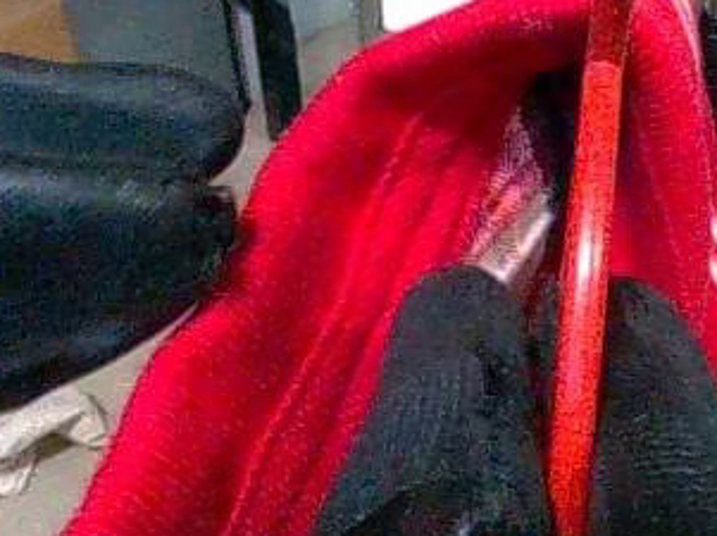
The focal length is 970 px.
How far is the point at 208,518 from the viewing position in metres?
0.105

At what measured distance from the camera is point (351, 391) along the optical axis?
12.3 cm

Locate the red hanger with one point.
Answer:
[615,51]

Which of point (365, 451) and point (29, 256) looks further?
point (29, 256)

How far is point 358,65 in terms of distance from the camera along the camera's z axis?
120 millimetres

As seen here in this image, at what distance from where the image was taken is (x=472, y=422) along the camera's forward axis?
0.213 ft

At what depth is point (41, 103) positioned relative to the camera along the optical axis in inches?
4.86

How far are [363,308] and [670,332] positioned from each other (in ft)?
0.179

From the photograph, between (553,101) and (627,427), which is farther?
(553,101)

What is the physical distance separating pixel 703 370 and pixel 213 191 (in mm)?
64

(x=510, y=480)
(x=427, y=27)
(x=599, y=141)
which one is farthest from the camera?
(x=427, y=27)

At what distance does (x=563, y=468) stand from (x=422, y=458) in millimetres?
12

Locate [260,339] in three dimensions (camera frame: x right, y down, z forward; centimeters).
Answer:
(-1.2, 0.9, 11.7)

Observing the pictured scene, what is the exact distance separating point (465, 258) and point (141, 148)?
43 mm

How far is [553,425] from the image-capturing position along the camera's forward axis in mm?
71

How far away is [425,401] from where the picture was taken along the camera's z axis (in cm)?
6.7

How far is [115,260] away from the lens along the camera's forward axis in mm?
107

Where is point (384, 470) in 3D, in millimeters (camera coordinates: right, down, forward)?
(2, 14, 64)
